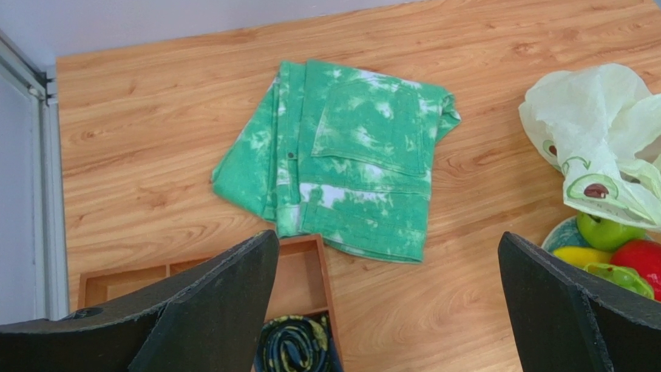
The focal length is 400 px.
The gap between the jaw tips and the green-and-white cloth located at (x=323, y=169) is about 39.2 centimetres.
The side offset from the fingertips to the green apple works out to 26.9 centimetres right.
Moving straight along its axis, the tool tip reaches the level of the green apple after 19.5 centimetres.
